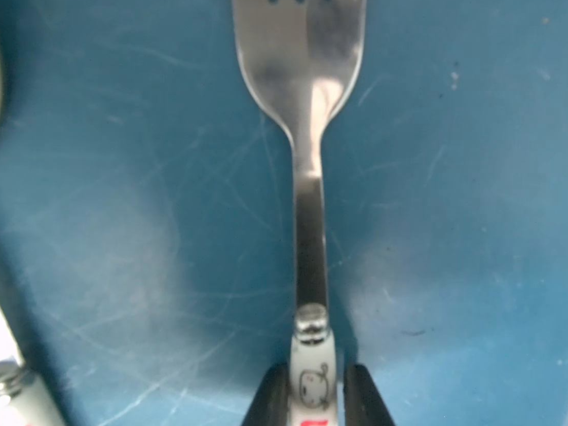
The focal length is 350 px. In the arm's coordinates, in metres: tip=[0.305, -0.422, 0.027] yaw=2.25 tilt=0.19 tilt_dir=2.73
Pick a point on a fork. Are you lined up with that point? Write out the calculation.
Fork: at (300, 40)
Spot straight below the gripper: (315, 378)
Error right in the image ~ -0.001 m
Error up in the image ~ 0.082 m
Image right, in the arm's axes = (cos(yaw), sin(yaw)) = (cos(2.25), sin(2.25)) = (-0.628, 0.778)
Image up, in the arm's axes = (-sin(yaw), cos(yaw)) = (-0.778, -0.628)
Move = error right * image right + error up * image up = -0.001 * (-0.628, 0.778) + 0.082 * (-0.778, -0.628) = (-0.063, -0.052) m
New position = tip + move = (0.305, -0.422) + (-0.063, -0.052) = (0.242, -0.474) m
Distance to move = sqrt((-0.063)**2 + (-0.052)**2) = 0.082 m
Lined up (within 0.02 m)? 0.082 >= 0.02, so no
